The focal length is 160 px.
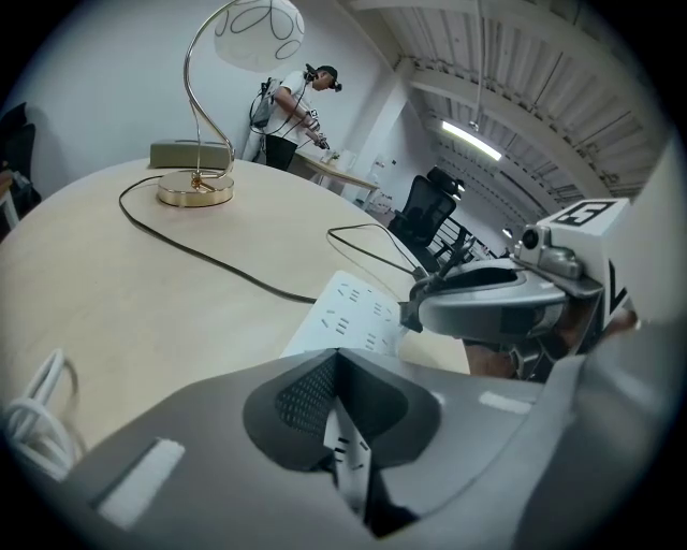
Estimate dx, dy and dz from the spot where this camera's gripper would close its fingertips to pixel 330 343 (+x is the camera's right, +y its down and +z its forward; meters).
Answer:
(-0.016, -0.001, 0.005)

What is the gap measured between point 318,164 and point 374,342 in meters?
1.604

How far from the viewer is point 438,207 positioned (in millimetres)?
1318

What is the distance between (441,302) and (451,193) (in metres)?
1.678

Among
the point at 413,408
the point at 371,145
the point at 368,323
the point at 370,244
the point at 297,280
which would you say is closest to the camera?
the point at 413,408

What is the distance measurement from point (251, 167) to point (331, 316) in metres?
0.616

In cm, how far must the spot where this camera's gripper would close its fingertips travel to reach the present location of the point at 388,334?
4.9

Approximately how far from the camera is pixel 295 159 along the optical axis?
1.461m

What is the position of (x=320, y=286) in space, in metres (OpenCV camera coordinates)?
(-0.026, 0.017, 0.199)

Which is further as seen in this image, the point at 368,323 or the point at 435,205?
the point at 435,205

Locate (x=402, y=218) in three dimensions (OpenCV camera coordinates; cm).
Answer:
(53.3, -47.2, 133.6)

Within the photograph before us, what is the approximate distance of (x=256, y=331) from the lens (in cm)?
12.5

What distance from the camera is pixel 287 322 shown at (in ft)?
0.473

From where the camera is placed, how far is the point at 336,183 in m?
2.544

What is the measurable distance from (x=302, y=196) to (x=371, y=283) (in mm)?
330

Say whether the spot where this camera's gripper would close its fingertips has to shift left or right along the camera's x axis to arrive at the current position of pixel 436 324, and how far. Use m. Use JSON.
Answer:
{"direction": "right", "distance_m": 0.057}

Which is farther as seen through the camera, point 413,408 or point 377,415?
point 377,415

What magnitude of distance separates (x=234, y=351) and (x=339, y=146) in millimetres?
2870

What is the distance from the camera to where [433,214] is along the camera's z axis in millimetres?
1353

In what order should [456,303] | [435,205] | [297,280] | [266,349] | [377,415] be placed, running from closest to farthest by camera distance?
[377,415], [456,303], [266,349], [297,280], [435,205]

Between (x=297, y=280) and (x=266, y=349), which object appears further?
(x=297, y=280)

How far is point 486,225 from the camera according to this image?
3459 mm

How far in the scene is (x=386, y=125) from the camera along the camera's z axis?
2048 mm

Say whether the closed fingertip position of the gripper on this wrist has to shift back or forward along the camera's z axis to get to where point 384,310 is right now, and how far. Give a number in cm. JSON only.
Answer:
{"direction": "forward", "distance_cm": 5.6}

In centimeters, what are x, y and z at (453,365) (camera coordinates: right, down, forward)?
(16.4, 13.7, 19.0)

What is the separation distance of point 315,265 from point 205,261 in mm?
136

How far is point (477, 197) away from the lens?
133.90 inches
